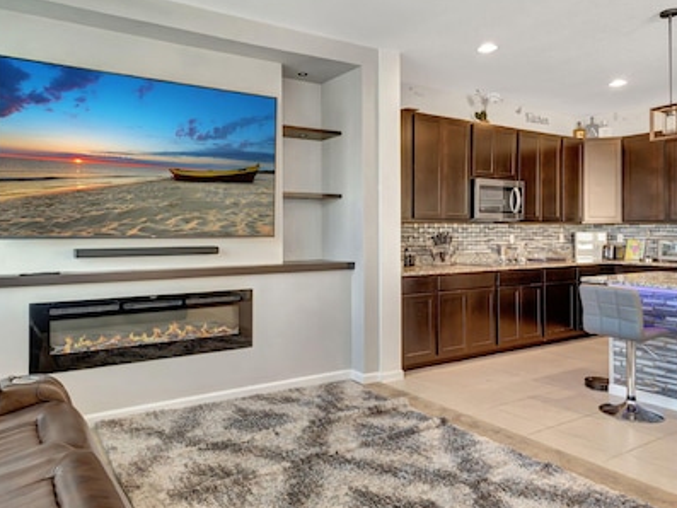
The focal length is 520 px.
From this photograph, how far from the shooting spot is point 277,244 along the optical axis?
4.25m

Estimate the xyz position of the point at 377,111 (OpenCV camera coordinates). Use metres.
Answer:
(0.32, -1.23, 4.42)

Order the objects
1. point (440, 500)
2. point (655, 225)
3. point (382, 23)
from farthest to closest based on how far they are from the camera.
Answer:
point (655, 225), point (382, 23), point (440, 500)

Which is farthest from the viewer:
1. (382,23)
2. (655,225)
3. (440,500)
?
(655,225)

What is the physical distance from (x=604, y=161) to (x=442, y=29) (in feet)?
12.6

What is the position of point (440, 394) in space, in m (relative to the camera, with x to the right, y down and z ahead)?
(0.78, 1.09, 4.18)

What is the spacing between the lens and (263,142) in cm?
408

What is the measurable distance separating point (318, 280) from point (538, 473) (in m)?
2.14

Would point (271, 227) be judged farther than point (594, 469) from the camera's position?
Yes

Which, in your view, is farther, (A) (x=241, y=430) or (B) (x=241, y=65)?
(B) (x=241, y=65)

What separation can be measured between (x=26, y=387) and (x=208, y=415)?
1475mm

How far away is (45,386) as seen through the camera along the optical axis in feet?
7.40

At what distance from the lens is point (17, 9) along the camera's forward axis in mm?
3007

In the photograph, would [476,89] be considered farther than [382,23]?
Yes

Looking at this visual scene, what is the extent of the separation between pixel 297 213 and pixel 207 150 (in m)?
1.14

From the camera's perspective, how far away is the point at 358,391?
164 inches

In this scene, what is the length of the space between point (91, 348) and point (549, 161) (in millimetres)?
5490

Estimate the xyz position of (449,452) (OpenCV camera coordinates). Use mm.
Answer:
(606, 1103, 3005)

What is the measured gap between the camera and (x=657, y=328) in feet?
12.5

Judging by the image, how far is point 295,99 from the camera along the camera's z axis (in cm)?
467

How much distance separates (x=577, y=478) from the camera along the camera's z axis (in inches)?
108

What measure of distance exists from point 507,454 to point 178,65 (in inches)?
133

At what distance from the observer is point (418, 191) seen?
206 inches
